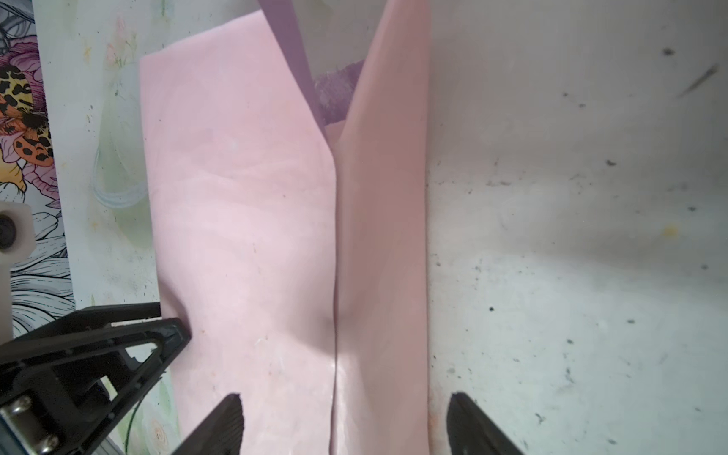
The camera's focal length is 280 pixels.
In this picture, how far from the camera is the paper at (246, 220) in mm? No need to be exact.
113 mm.
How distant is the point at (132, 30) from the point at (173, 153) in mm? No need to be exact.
287 mm.
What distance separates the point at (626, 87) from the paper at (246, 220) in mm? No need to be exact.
158 mm.
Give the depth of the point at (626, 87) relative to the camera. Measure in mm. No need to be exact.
122 mm.
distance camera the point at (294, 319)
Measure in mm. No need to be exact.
112 mm.
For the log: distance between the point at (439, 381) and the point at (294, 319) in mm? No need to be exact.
102 mm.
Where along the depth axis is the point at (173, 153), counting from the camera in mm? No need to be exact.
130 mm.
